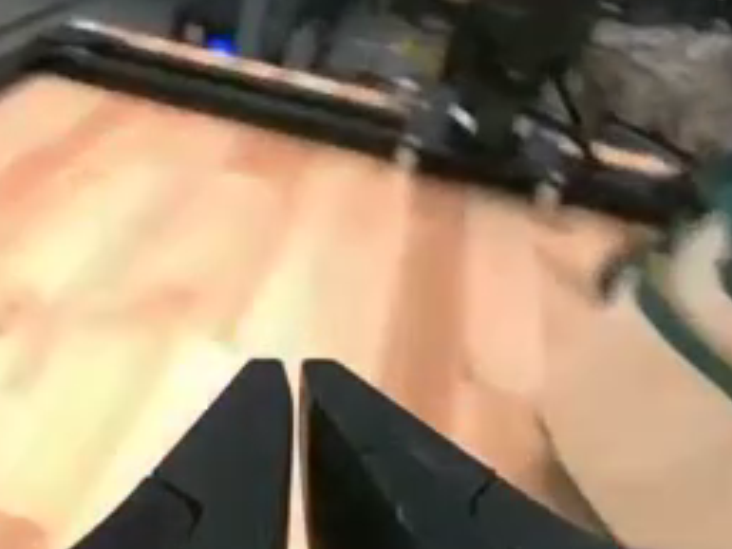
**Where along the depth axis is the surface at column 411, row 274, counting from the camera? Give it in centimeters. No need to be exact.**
60 centimeters

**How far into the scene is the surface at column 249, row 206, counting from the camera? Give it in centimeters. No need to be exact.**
63 centimeters

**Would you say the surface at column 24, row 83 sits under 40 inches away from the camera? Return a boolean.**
true

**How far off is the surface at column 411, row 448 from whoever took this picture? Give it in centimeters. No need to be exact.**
8 centimeters

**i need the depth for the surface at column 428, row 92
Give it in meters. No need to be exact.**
0.83 meters

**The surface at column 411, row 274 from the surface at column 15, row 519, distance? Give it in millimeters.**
326 millimeters

